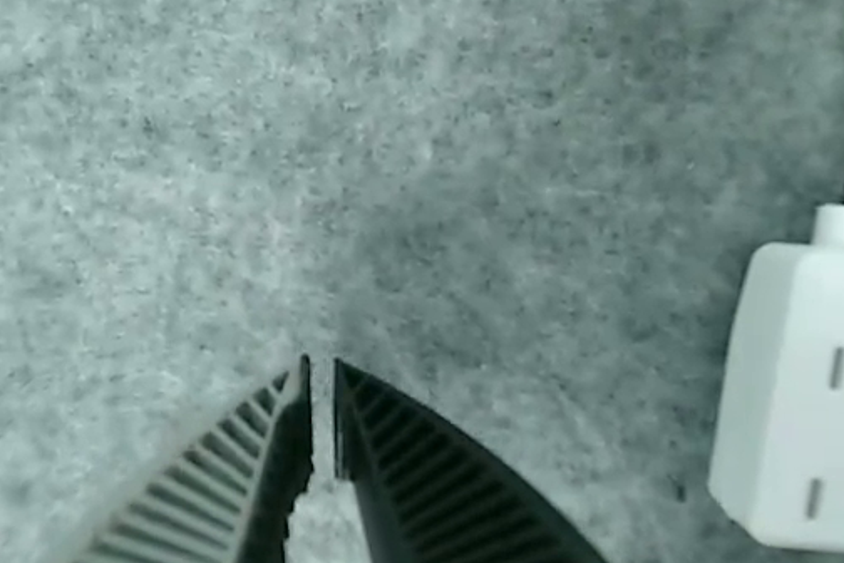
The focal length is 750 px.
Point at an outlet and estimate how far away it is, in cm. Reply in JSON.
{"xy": [823, 446], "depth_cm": 12.0}
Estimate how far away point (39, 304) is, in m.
0.141
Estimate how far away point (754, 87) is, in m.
0.135
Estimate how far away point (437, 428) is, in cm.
10.8
